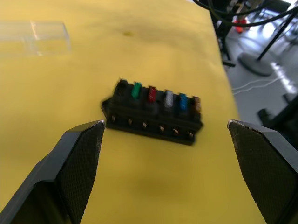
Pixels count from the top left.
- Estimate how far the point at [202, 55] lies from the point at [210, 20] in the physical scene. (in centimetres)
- 20.2 cm
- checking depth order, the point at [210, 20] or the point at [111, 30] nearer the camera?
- The point at [111, 30]
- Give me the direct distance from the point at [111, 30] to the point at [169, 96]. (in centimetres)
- 21.4 cm
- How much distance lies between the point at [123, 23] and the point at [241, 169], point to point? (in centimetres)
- 35.1 cm
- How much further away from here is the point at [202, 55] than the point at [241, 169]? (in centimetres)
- 24.6 cm
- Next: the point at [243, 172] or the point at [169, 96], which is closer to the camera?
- The point at [243, 172]
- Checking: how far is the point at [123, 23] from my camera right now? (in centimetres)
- 35.8 cm
